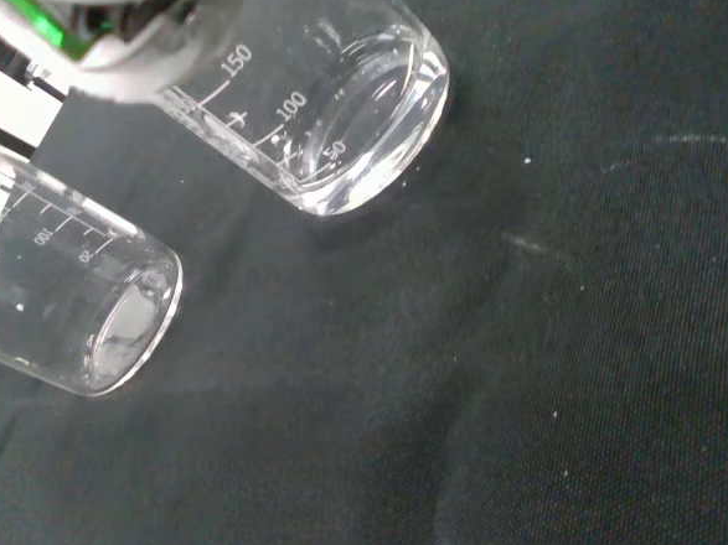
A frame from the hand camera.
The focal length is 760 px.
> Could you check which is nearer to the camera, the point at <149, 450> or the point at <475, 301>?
The point at <475, 301>
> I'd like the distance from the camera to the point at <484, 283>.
164 mm
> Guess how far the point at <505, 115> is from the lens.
190 mm
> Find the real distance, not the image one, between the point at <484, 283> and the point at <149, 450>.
122 mm
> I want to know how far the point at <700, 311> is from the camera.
125 mm
